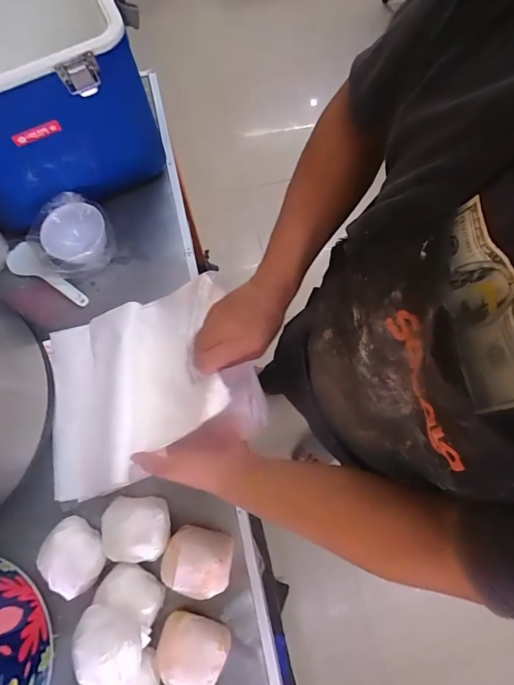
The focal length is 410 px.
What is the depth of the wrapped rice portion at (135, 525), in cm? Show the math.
Opposite edges: (100, 529), (170, 529)
Physical span ≈ 9.1 cm
Span in the image = 170 − 100 = 70 px
Distance from the camera = focal length × physical span / span in the image = 410 × 9.1 / 70 = 53.3 cm
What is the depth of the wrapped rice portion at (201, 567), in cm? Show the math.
Opposite edges: (196, 525), (196, 600)
Physical span ≈ 9.5 cm
Span in the image = 600 − 525 = 75 px
Distance from the camera = focal length × physical span / span in the image = 410 × 9.5 / 75 = 51.9 cm
